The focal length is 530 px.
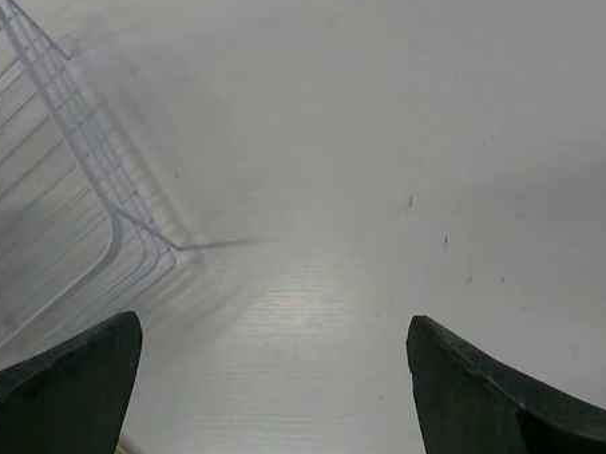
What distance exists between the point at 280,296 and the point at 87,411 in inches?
10.75

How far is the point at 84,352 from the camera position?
0.109m

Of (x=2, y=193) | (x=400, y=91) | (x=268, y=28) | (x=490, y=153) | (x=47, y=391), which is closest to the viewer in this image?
(x=47, y=391)

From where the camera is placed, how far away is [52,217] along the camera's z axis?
0.465 meters

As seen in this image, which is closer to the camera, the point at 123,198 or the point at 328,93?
the point at 328,93

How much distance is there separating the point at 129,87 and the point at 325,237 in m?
0.232

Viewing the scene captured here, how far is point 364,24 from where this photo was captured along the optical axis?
0.401m

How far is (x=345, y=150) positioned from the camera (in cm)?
38.7

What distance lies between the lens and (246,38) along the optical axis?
1.427 ft

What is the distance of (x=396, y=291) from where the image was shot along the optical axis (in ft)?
1.162

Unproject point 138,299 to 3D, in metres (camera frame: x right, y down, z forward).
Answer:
(-0.134, 0.059, 0.419)

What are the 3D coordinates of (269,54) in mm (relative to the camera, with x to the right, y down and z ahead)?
(-27, -136, 425)

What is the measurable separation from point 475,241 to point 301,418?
0.549 feet

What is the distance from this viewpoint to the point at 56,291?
0.448 metres

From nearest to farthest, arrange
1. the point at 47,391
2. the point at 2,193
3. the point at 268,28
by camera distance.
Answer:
the point at 47,391, the point at 268,28, the point at 2,193

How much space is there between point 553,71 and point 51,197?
1.360 ft

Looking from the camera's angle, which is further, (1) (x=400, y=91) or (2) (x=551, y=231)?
(1) (x=400, y=91)

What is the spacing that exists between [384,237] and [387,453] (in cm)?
14.3

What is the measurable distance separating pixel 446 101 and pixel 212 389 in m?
0.266

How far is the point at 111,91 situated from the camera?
1.550ft

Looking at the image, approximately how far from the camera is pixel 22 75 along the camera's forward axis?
20.23 inches

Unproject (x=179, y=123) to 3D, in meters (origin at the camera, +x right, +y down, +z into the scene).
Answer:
(-0.103, -0.085, 0.441)
